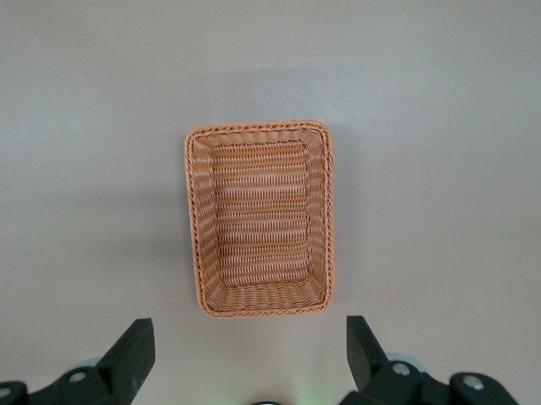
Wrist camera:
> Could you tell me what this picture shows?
An empty, tan woven basket with rounded corners sits on a plain pale grey surface, with two dark gripper fingers poking in at the bottom.
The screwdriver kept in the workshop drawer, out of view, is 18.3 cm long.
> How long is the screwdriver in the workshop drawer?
18.3 cm long
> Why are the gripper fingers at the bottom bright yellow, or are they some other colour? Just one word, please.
Black
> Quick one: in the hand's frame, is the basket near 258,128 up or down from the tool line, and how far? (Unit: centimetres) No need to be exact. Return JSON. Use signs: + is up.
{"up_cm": 14}
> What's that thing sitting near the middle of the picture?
It's an empty woven basket.
